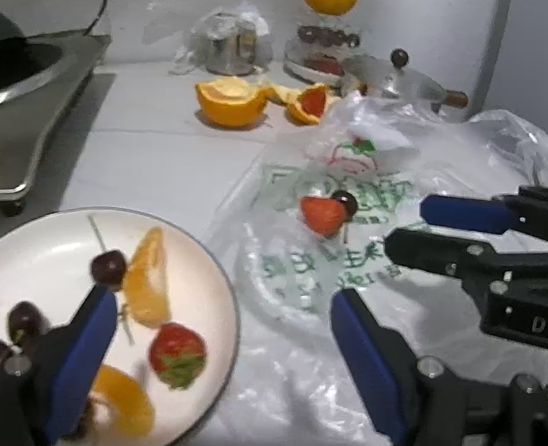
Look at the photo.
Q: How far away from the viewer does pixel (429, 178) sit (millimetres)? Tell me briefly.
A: Somewhere near 357 mm.
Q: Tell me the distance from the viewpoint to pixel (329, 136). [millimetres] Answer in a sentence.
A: It's about 308 mm away.
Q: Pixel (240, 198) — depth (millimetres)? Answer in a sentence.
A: Pixel (240, 198) sits about 279 mm away.
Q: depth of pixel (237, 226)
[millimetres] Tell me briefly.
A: Estimated at 277 mm.
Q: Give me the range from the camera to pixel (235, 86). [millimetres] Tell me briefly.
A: Around 445 mm.
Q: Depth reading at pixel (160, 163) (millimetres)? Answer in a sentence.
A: Its depth is about 358 mm.
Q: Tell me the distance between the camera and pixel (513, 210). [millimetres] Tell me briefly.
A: About 170 mm.
